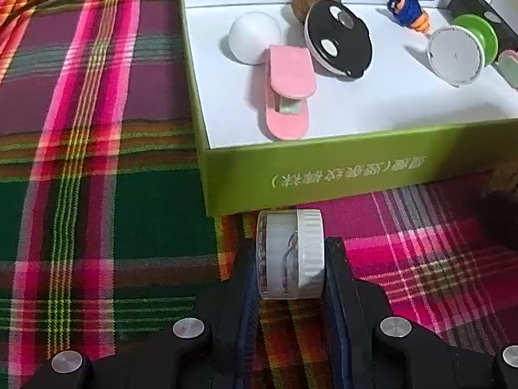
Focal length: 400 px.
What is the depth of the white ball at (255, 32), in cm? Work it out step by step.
Real size ≈ 2.6 cm
Endpoints: (234, 56), (271, 17)
Apparent size = √((271 − 234)² + (56 − 17)²) = 54 px
Distance from the camera = focal length × real size ÷ apparent size = 400 × 2.6 ÷ 54 = 19.3 cm
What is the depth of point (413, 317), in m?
0.124
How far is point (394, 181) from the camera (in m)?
0.150
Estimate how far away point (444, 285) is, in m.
0.133
